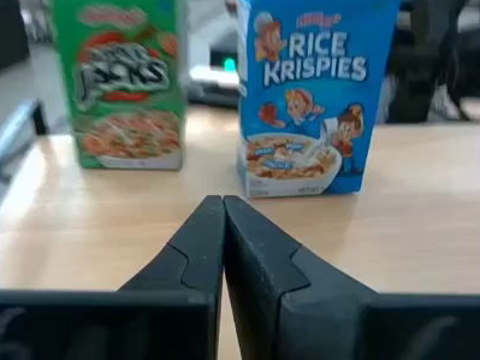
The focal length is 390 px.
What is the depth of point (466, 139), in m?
0.311
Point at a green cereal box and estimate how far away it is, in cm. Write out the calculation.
Position in the image: (118, 69)
Edges: (61, 68), (183, 68)
Size in the image = 183 - 61 = 122 px
Actual size ≈ 7.4 cm
Distance = focal length × actual size / size in the image = 390 × 7.4 / 122 = 23.7 cm
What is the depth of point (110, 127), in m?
0.257
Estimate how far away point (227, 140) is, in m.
0.312
